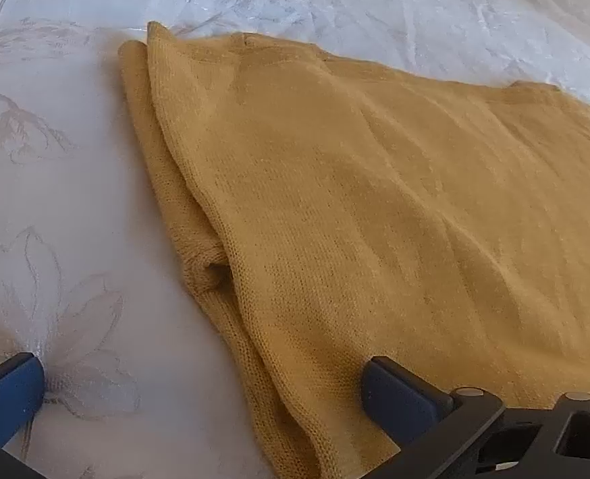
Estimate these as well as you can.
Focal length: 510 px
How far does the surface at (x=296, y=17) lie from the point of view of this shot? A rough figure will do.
32 centimetres.

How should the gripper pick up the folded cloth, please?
Please pinch all layers gently at an edge.

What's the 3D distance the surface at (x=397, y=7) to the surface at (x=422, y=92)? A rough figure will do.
About 17 centimetres apart.

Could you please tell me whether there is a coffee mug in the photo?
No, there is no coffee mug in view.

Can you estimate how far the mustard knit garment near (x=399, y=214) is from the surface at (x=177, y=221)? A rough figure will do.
Around 9 centimetres.

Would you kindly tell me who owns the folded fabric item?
Sorry, the photo can't show that.

